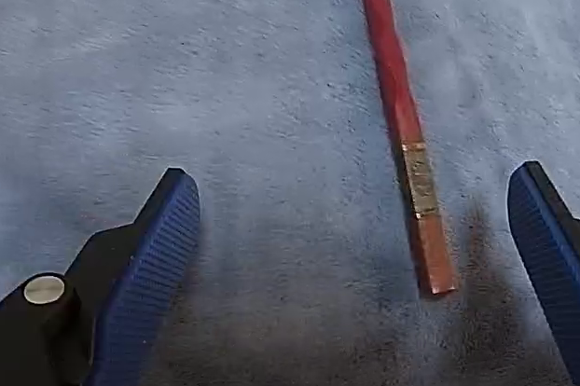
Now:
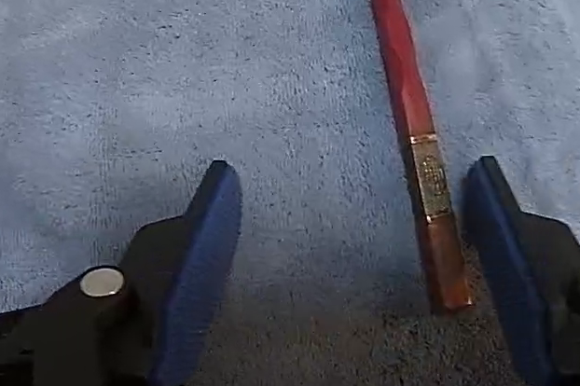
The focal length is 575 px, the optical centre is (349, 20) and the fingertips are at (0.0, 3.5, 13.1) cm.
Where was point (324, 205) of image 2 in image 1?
[327, 203]
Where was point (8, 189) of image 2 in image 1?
[40, 188]
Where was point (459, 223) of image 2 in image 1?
[444, 220]
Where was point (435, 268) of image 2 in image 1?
[424, 259]
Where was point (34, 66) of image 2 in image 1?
[62, 75]
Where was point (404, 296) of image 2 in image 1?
[396, 283]
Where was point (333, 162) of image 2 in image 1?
[334, 166]
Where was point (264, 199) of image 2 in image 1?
[274, 197]
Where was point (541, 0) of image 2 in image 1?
[518, 27]
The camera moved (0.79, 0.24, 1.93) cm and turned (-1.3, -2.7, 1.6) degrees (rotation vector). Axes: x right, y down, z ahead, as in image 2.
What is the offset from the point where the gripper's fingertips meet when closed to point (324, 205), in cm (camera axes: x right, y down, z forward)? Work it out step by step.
Match in image 1: (327, 203)
Lens distortion: small
With the camera's turn undone = (327, 203) rotated by (1.3, 2.7, -1.6) degrees = (359, 189)
Parallax in x = 359 - 324 = 35 px
Pixels from centre = 359 - 349 = 10 px
Depth = (focal length × move right - pixels from centre × move ahead) / parallax = (575 × 0.79 - 10 × 1.93) / 35 = (454.25 - 19.3) / 35 = 434.95 / 35 = 12.4 cm
Right of the camera = (x - centre x) × depth / focal length = (324 - 349) × 12.4 / 575 = -0.5 cm
Down from the camera = (y - centre y) × depth / focal length = (205 - 20) × 12.4 / 575 = 4.0 cm
Offset = (right, down, depth) - fingertips = (-0.5, 4.0, 12.4) - (0.0, 3.5, 13.1) = (-0.5, 0.5, -0.7) cm
Would closing now pinch that exact spot? yes
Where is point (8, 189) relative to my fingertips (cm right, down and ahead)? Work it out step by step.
Match in image 1: (40, 188)
Lens distortion: too large to triangulate
Depth ≈ 11.5 cm
Right of the camera ≈ -8.1 cm
Down from the camera ≈ 4.0 cm
Offset = (right, down, depth) - fingertips = (-8.1, 4.0, 11.5) - (0.0, 3.5, 13.1) = (-8.1, 0.5, -1.6) cm
Would closing now pinch that exact spot? no
